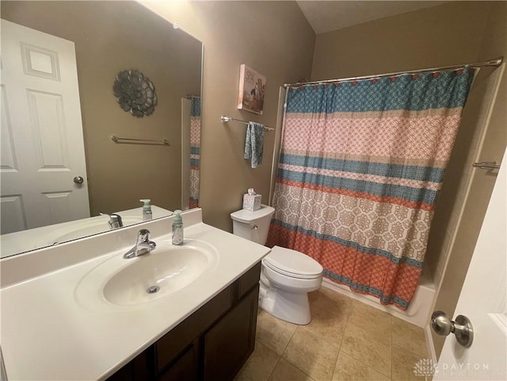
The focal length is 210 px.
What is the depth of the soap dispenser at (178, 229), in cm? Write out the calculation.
Edges: (177, 209), (177, 245)
Physical span ≈ 17.5 cm
Apparent span = 245 - 209 = 36 px
Depth = focal length * physical span / apparent span = 210 * 17.5 / 36 = 102.1 cm
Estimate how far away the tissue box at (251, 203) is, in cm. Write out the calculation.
Edges: (242, 202), (261, 202)
Physical span ≈ 14.8 cm
Apparent span = 261 - 242 = 19 px
Depth = focal length * physical span / apparent span = 210 * 14.8 / 19 = 163.6 cm
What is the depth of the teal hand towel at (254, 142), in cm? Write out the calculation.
Edges: (256, 122), (252, 168)
Physical span ≈ 35.1 cm
Apparent span = sqrt((256 - 252)^2 + (168 - 122)^2) = 46 px
Depth = focal length * physical span / apparent span = 210 * 35.1 / 46 = 160.2 cm
